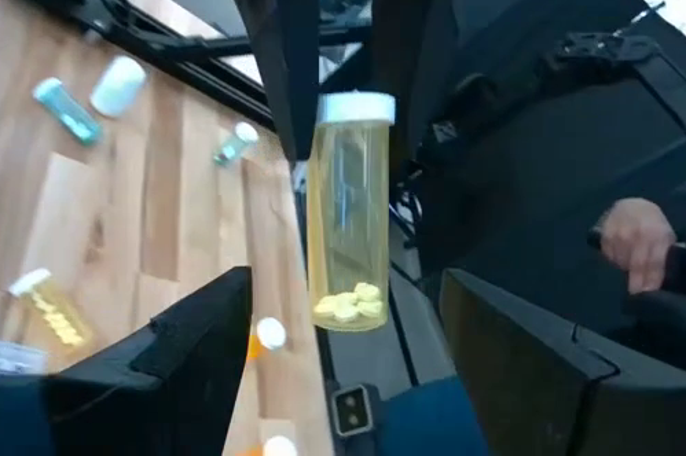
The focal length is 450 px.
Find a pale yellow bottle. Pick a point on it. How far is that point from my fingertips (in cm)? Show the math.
Where the fingertips would meet: pixel (356, 290), depth: about 11.0 cm
Pale yellow bottle: pixel (347, 176), depth: about 12.8 cm
Forward = object depth - fingertip depth = 12.8 - 11.0 = 1.8 cm
Right of the fingertips: about -0.1 cm
Down from the fingertips: about -2.9 cm
Total distance = sqrt(forward^2 + right^2 + down^2) = sqrt(1.8^2 + (-0.1)^2 + (-2.9)^2) = 3.4 cm
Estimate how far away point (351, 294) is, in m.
0.13
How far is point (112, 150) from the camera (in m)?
0.46
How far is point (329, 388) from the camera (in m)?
0.50
